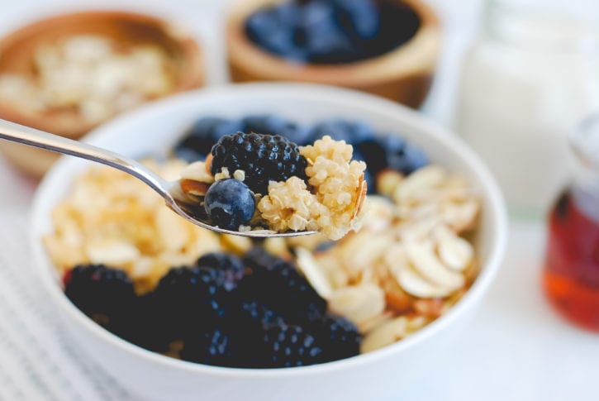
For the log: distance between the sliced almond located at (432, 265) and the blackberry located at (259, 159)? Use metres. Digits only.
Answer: 0.077
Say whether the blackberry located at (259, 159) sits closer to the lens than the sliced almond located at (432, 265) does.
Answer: Yep.
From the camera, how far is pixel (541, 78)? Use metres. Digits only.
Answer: 0.345
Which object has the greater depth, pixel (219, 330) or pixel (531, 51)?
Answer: pixel (531, 51)
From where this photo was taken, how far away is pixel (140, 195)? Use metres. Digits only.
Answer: 0.330
